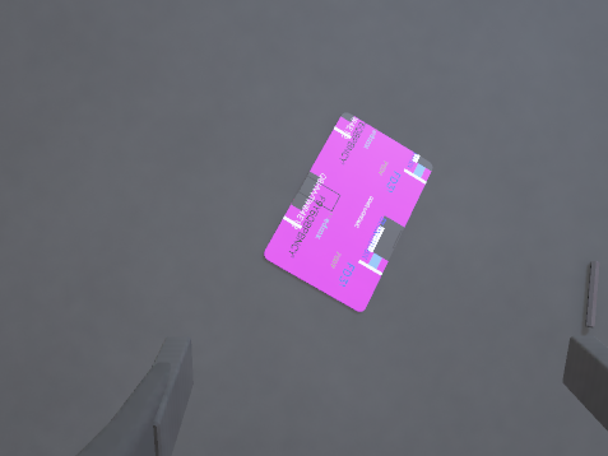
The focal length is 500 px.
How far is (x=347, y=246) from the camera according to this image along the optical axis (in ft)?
0.782

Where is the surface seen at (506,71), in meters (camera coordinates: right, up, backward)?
(0.113, 0.087, -0.280)

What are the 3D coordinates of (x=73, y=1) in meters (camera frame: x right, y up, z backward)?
(-0.109, 0.107, -0.235)

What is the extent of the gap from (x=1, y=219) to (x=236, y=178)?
0.100m

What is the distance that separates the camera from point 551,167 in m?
0.274

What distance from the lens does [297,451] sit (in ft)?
0.706

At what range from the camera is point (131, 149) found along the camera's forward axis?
0.226m

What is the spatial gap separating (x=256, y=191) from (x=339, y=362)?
0.285 ft

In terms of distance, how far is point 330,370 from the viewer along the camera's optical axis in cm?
22.5

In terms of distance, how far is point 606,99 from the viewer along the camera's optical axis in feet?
0.957

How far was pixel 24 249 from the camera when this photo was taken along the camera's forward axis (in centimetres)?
20.8

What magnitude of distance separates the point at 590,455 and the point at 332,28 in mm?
248

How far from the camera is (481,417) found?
9.30 inches

